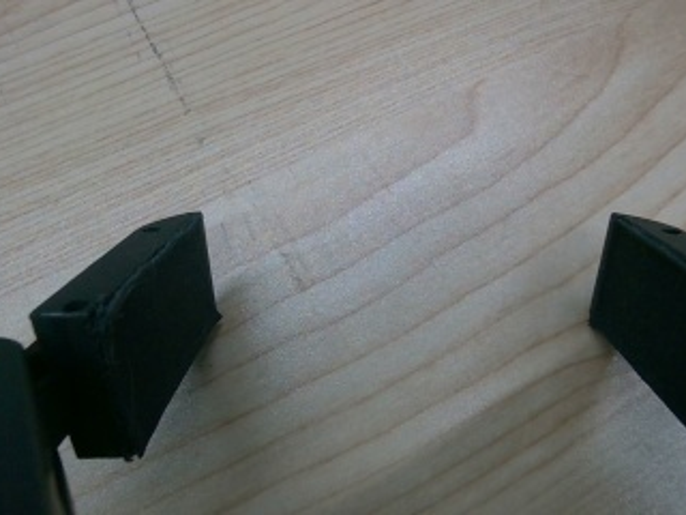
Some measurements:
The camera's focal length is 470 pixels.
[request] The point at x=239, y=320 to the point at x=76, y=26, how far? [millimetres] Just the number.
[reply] 103
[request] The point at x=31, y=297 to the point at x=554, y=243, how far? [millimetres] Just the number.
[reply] 122
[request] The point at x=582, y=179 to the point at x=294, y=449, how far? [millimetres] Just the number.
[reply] 94
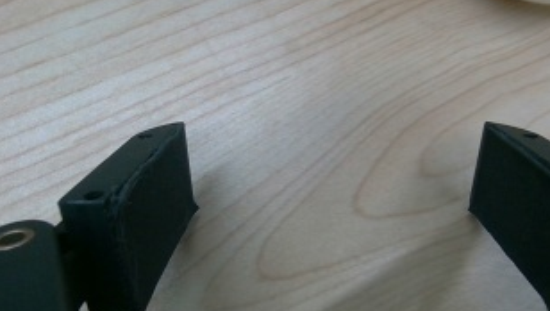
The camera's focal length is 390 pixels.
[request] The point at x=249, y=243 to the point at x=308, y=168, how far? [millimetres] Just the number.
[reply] 26
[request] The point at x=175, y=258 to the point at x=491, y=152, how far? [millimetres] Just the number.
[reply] 83
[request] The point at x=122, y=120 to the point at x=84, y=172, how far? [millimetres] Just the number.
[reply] 18
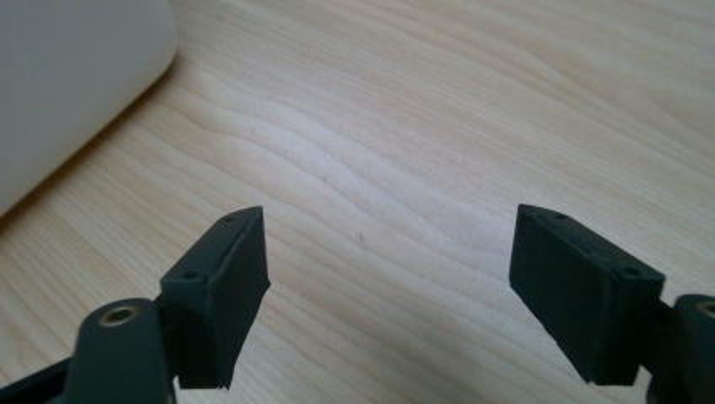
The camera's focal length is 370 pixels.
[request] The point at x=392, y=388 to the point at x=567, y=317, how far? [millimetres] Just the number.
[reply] 69
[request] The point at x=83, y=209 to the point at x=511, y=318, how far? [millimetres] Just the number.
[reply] 182
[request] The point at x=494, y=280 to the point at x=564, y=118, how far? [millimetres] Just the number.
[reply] 88
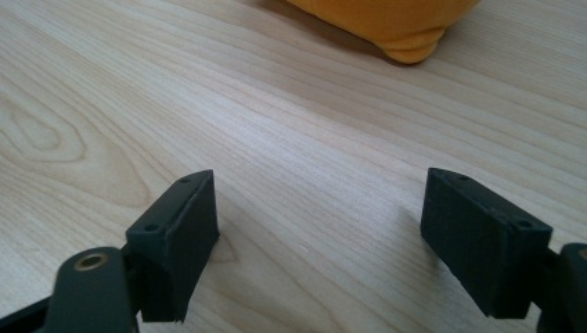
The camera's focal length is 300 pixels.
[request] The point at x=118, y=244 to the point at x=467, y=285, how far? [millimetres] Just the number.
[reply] 107
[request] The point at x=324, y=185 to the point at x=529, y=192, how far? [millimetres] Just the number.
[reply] 77
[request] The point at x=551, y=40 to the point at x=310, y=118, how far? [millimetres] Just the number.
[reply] 135
